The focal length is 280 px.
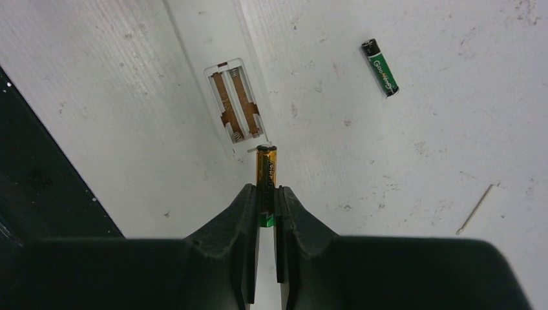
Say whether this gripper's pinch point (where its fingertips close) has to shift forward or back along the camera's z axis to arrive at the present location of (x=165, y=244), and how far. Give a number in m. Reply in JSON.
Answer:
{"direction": "back", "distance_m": 0.116}

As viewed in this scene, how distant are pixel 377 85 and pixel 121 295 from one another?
21.5 cm

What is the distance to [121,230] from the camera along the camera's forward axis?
0.214m

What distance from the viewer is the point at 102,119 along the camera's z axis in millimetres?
182

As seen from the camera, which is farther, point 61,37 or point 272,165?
point 61,37

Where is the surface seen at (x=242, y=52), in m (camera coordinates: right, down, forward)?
(-0.018, -0.060, 0.165)

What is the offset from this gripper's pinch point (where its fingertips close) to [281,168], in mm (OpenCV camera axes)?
(10, -7, 72)

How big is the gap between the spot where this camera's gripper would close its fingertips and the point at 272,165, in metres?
0.018

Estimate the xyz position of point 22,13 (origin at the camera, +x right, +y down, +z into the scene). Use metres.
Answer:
(-0.138, -0.078, 0.154)

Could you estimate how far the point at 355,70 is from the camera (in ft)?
0.667

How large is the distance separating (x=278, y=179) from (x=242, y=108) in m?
0.070

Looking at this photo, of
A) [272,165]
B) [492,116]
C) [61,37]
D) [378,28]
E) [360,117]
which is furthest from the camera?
[492,116]

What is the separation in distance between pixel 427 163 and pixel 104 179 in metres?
0.262

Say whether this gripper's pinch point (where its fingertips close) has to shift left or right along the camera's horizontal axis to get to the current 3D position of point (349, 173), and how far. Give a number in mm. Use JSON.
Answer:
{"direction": "right", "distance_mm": 68}

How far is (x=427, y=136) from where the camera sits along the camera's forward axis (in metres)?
0.237

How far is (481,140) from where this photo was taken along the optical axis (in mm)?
250

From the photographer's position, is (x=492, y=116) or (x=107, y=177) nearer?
(x=107, y=177)

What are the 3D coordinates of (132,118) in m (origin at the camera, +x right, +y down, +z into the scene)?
(-0.093, -0.024, 0.186)

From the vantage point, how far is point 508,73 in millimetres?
229

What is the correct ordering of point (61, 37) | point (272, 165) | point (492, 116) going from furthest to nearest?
point (492, 116)
point (61, 37)
point (272, 165)

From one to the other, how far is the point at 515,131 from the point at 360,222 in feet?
0.540

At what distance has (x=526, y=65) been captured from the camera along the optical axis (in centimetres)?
23.0

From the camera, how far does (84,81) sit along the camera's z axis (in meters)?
0.172

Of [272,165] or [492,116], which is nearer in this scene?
[272,165]

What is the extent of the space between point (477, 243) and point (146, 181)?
0.206 m

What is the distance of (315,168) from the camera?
227 millimetres

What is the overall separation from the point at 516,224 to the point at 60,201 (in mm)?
432
